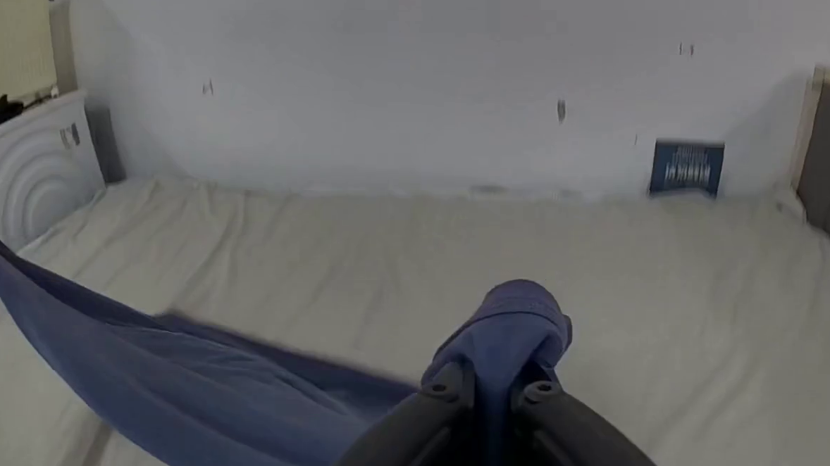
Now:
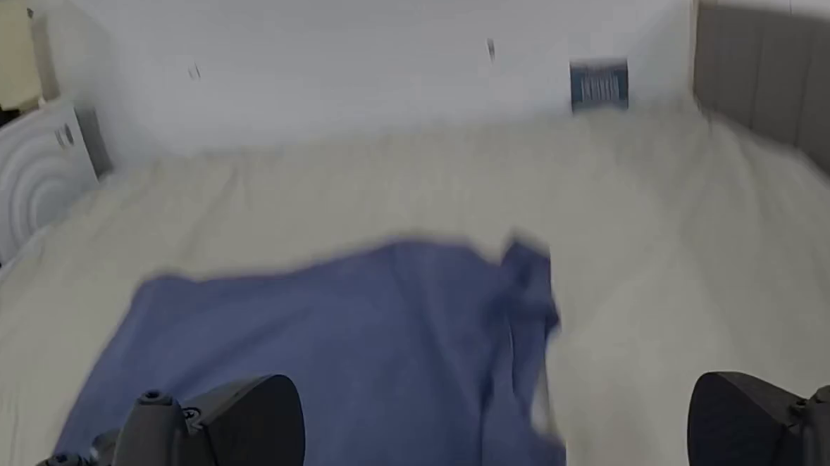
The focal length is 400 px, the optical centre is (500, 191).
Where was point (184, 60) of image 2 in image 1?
[199, 71]
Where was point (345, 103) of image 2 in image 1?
[373, 152]
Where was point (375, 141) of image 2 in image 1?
[399, 216]
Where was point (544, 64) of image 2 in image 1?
[624, 136]
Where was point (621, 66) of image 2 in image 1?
[717, 150]
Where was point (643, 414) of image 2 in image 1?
out of view
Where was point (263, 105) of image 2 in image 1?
[280, 138]
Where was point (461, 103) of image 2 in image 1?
[514, 171]
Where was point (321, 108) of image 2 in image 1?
[345, 153]
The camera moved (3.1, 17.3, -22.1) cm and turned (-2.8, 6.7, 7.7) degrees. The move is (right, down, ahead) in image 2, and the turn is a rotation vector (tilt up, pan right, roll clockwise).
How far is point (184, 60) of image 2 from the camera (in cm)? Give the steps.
Match in image 1: (199, 71)
Lens distortion: too large to triangulate
Estimated depth ≈ 101.0 cm
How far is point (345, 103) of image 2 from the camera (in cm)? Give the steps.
Match in image 1: (373, 152)
Lens distortion: too large to triangulate
Estimated depth ≈ 113.0 cm
